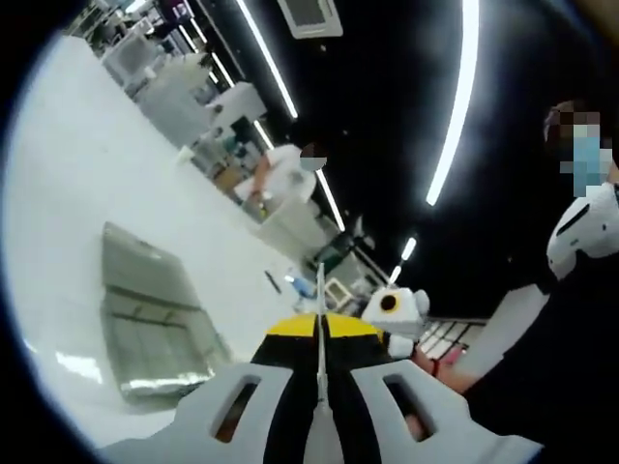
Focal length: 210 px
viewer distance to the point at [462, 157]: 82.0 inches
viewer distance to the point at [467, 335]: 111.6 inches
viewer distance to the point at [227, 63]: 149.6 inches
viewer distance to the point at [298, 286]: 43.5 inches
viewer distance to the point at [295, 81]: 136.3 inches
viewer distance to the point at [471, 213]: 98.7 inches
